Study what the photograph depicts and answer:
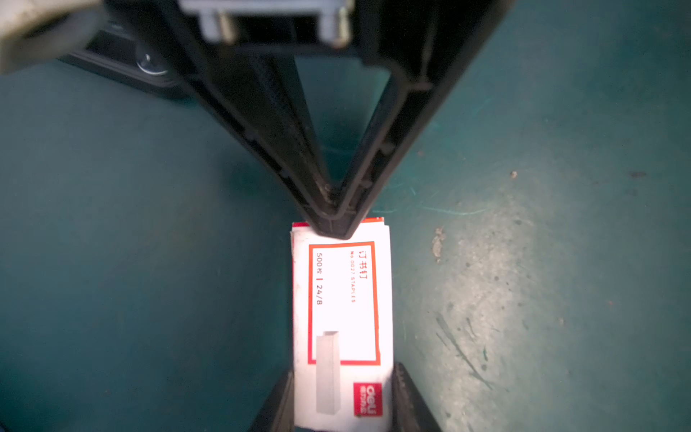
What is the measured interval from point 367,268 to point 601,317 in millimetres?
90

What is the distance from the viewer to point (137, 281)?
11.6 cm

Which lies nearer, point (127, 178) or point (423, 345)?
point (423, 345)

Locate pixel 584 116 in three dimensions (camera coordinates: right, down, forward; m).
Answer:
(0.103, -0.046, 0.102)

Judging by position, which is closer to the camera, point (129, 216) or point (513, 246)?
point (513, 246)

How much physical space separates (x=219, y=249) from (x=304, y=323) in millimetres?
55

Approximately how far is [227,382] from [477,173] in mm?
136

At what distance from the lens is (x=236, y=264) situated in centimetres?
11.1

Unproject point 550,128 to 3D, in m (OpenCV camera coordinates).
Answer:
(0.089, -0.042, 0.103)

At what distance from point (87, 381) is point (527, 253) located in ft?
0.66

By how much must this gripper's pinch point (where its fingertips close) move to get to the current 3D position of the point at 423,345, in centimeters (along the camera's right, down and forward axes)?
(3.3, -0.9, 0.3)

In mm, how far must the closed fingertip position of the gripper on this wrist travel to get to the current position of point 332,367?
9

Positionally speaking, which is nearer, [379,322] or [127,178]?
[379,322]

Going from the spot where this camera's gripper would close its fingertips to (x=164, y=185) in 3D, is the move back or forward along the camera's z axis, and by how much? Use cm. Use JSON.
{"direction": "forward", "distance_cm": 2.8}

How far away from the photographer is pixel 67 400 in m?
0.11

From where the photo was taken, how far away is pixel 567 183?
99 millimetres

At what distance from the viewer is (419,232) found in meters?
0.10

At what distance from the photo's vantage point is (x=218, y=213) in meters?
0.12

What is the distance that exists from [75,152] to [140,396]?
124 mm

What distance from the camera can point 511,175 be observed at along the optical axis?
0.10 meters

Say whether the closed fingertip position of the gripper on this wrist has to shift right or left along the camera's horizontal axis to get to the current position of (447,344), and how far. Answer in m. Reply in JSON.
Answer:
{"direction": "right", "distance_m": 0.043}

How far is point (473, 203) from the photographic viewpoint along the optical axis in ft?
0.34

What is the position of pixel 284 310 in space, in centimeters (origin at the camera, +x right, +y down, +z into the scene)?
(-2.5, 3.2, 10.5)

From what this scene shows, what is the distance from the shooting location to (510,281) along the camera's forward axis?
97 mm

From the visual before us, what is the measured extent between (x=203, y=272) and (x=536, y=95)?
167mm
